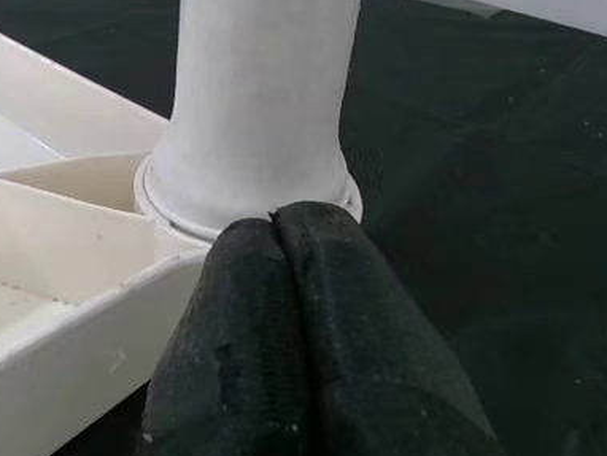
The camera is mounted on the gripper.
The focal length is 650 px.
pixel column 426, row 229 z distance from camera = 10 inches
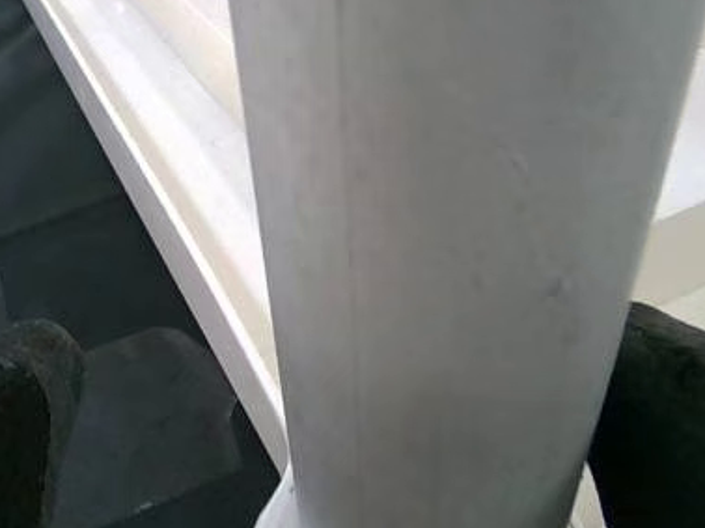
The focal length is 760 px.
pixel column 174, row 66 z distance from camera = 13 inches
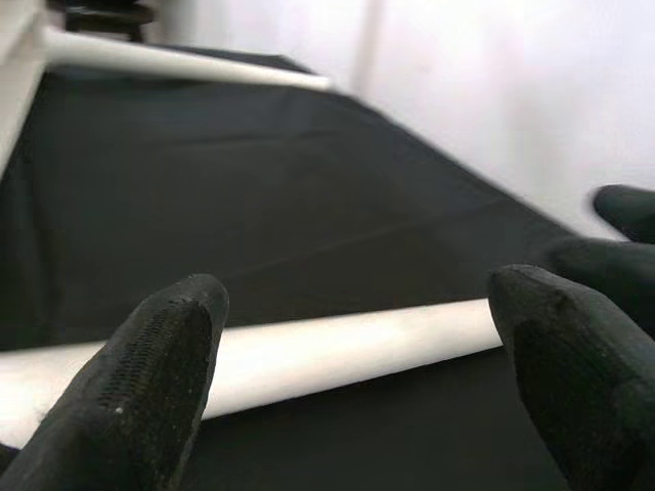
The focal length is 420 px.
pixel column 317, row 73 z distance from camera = 33 inches
